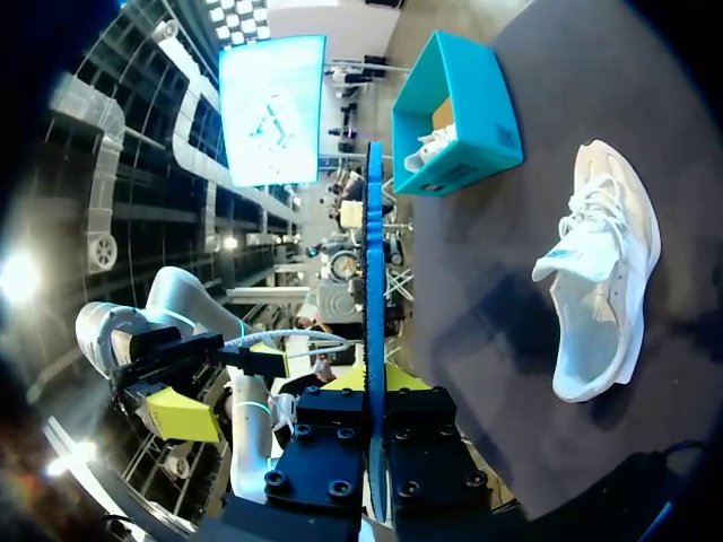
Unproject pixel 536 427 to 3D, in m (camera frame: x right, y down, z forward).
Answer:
(0.277, 0.261, 0.284)

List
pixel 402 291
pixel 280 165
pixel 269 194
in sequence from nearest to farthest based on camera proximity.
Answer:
pixel 280 165 → pixel 402 291 → pixel 269 194

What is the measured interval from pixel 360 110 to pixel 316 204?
284.4cm

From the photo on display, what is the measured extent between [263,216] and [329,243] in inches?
151.31

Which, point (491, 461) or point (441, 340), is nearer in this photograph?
point (491, 461)

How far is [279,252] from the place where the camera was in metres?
6.32

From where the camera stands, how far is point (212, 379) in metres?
3.98

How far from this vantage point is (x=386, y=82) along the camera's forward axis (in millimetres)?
3707

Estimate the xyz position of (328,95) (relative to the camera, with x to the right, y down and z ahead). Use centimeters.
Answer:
(-128.5, -476.9, 478.5)

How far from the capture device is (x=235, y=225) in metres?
5.21

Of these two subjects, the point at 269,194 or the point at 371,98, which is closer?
the point at 371,98

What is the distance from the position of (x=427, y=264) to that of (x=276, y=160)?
1252mm

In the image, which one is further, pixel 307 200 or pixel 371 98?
pixel 307 200

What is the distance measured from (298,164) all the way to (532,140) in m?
1.46

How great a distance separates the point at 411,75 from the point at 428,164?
0.952 feet

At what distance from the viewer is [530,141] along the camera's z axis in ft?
0.97

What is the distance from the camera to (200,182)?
11.992 ft

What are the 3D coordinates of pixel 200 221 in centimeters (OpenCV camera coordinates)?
(-369.9, -117.0, 387.6)

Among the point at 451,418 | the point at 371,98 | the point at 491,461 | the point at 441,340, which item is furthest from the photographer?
the point at 371,98

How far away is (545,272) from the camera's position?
0.16 meters

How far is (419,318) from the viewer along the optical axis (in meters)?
0.88

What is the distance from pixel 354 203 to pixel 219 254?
383.6cm

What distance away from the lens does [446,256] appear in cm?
65.3
